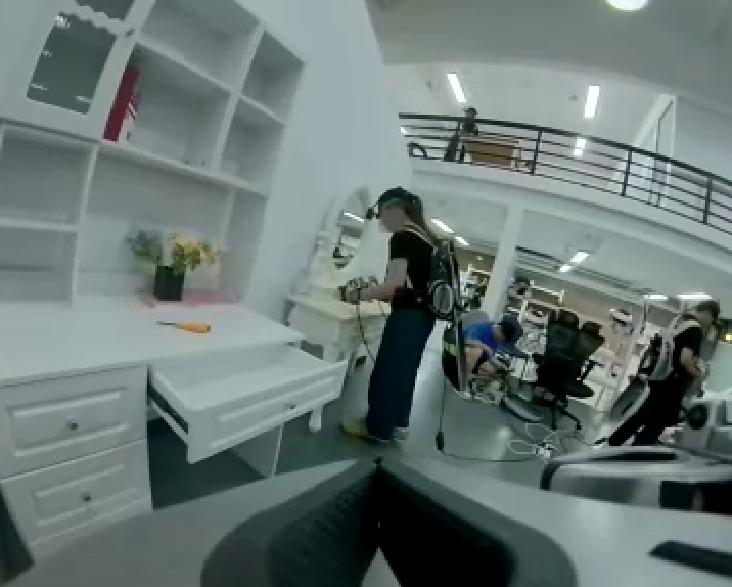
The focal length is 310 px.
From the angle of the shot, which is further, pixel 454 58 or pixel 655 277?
pixel 454 58

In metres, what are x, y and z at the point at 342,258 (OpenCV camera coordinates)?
(-0.180, -0.268, 2.356)

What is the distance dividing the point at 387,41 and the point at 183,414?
230.78 inches

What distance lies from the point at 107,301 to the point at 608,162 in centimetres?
570.1

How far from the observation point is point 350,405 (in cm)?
220.9

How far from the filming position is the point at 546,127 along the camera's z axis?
13.379 feet

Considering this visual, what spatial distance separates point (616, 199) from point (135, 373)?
5181 mm

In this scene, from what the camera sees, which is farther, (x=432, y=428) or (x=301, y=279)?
(x=432, y=428)

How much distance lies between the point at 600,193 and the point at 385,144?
131.10 inches

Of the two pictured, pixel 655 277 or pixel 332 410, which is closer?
pixel 332 410

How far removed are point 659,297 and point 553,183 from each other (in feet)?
8.275

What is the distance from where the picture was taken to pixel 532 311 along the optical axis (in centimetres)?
428.2

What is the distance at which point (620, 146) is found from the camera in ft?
11.808

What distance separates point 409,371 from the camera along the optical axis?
171.9 centimetres

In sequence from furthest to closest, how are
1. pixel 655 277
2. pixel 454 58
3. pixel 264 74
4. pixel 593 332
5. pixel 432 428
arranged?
pixel 454 58
pixel 655 277
pixel 593 332
pixel 432 428
pixel 264 74

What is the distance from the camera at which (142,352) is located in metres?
0.682

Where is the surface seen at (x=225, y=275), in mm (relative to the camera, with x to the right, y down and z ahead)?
(-682, -95, 1440)

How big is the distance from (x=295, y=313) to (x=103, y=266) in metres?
1.121

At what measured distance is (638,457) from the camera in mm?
107

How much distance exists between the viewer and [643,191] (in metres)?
3.431

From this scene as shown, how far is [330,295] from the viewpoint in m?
2.096

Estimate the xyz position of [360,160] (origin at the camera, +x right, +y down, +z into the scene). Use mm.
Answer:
(-41, -990, 2214)

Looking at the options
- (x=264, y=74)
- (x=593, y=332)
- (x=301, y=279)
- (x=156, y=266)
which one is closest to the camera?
(x=156, y=266)
